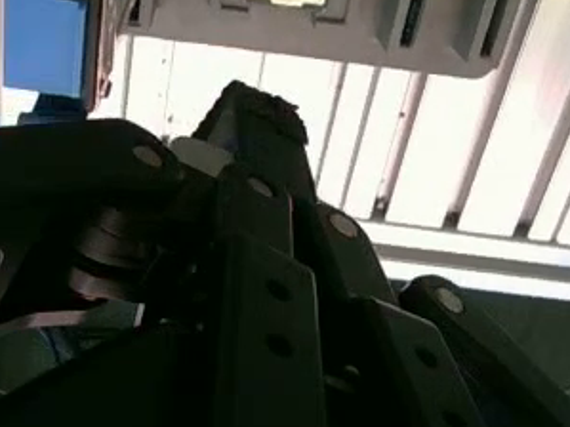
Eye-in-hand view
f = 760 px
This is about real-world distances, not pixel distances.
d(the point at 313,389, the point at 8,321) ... 46 millimetres
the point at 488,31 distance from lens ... 336 millimetres
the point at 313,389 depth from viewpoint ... 85 millimetres
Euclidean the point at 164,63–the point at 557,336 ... 1448 millimetres
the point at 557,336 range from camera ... 1630 millimetres
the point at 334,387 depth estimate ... 101 millimetres
